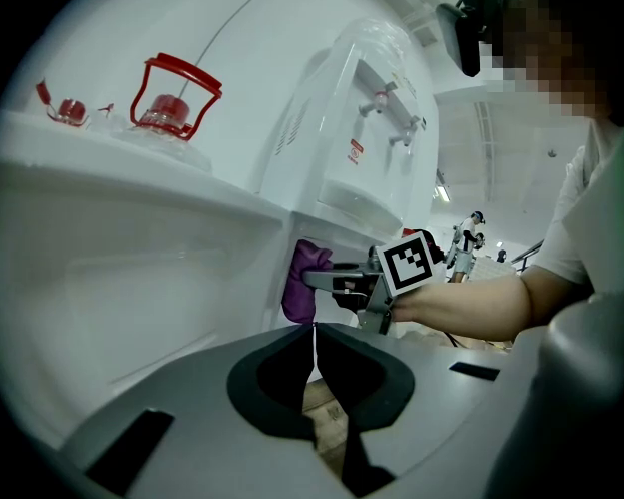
- Tell me the distance from the camera to the surface at (x=342, y=205). In centimeters, please.
- Close to 20.6 centimeters.
- does the surface at (x=358, y=184) sit further than 40 centimeters away from the lens
- No.
- how far apart the surface at (x=317, y=180) and the surface at (x=249, y=263)
In centimeters, please.
- About 13.5 centimeters apart.
- i need the depth for the surface at (x=317, y=180)
In centimeters, please.
- Depth: 19.0 centimeters.
- Find the distance between the surface at (x=406, y=180) and the camera. In centimeters, please.
- I'd estimate 33.1 centimeters.
